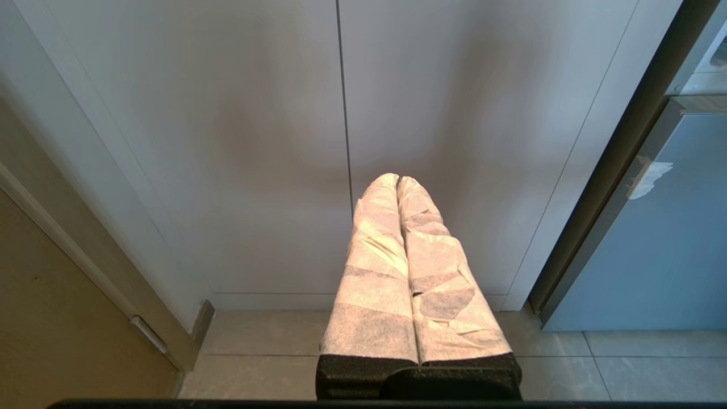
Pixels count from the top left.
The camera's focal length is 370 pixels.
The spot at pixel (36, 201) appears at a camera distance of 59.5 centimetres.
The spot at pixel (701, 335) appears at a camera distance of 114.5 centimetres.
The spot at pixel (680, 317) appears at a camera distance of 109.3 centimetres.
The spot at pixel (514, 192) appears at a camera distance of 85.4 centimetres.
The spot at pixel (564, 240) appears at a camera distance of 99.3 centimetres.
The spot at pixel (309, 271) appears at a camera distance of 109.6 centimetres.
